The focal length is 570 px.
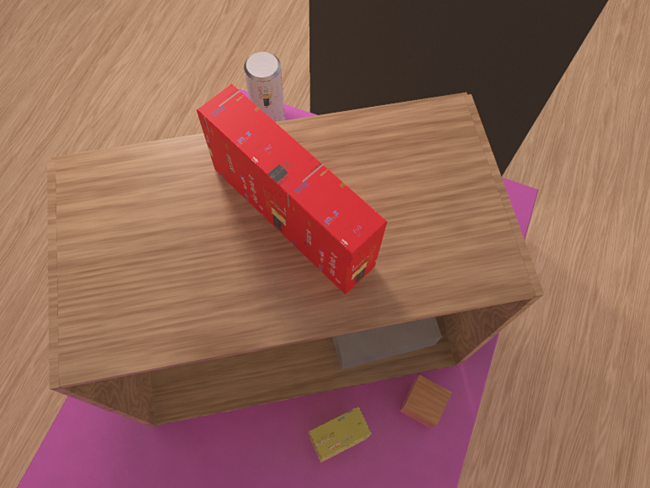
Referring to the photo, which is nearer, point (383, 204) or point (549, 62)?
point (383, 204)

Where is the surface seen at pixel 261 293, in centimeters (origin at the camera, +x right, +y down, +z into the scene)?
(-5.5, 4.2, 49.3)

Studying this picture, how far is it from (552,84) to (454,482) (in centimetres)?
80.3

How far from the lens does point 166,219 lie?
0.518 m

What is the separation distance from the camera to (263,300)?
19.30 inches

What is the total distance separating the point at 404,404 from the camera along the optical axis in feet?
2.385

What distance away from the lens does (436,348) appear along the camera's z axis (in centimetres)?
78.4

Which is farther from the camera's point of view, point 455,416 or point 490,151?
point 455,416

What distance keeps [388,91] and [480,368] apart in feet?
2.554

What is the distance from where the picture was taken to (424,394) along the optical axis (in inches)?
28.49

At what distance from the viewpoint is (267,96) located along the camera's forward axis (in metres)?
0.836

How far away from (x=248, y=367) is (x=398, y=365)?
0.201 meters

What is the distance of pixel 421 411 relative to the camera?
716mm

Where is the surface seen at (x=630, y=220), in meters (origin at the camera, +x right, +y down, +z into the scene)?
(0.877, -0.069, 1.651)

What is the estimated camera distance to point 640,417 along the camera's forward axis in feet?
4.712

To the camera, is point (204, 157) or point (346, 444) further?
point (346, 444)

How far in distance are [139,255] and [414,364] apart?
1.384 ft

